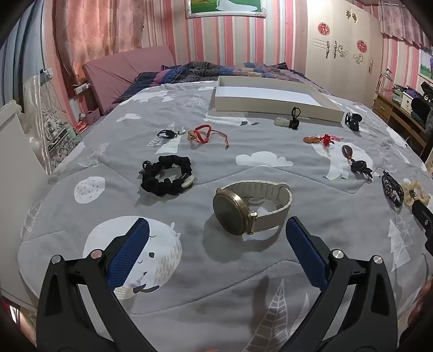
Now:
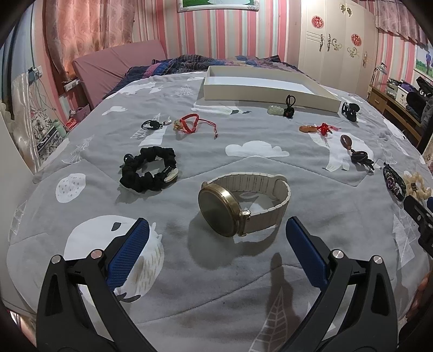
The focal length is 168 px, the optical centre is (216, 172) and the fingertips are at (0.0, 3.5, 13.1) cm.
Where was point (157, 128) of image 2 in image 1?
[172, 137]
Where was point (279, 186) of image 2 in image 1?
[283, 192]
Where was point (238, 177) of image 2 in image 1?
[247, 184]
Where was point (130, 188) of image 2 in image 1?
[150, 192]
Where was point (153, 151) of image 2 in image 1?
[171, 159]
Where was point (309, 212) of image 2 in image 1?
[310, 216]
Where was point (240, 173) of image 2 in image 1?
[249, 180]
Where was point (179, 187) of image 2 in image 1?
[195, 192]
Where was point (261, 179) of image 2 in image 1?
[267, 186]
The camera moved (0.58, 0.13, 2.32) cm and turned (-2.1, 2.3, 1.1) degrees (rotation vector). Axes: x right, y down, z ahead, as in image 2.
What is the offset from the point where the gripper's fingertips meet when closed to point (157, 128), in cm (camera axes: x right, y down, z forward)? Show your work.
In image 1: (172, 137)
Lens distortion: small
With the camera's turn undone = (172, 137) rotated by (2.1, -2.3, -1.1) degrees = (164, 131)
Disparity in x = 164 - 157 = 7 px, too small to triangulate
Estimated depth ≈ 24.8 cm
Right of the camera ≈ -9.3 cm
Down from the camera ≈ -7.0 cm
Offset = (right, down, depth) - fingertips = (-9.3, -7.0, 24.8) - (0.0, 3.5, 13.1) = (-9.3, -10.5, 11.7) cm
Between the fingers? no
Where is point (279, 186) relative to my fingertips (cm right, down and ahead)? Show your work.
In image 1: (283, 192)
Lens distortion: small
With the camera's turn undone = (283, 192) rotated by (2.1, -2.3, -1.1) degrees = (275, 184)
Disparity in x = 275 - 279 = -4 px, too small to triangulate
Estimated depth ≈ 14.3 cm
Right of the camera ≈ 5.7 cm
Down from the camera ≈ 1.2 cm
Offset = (right, down, depth) - fingertips = (5.7, 1.2, 14.3) - (0.0, 3.5, 13.1) = (5.7, -2.3, 1.2) cm
Between the fingers? no
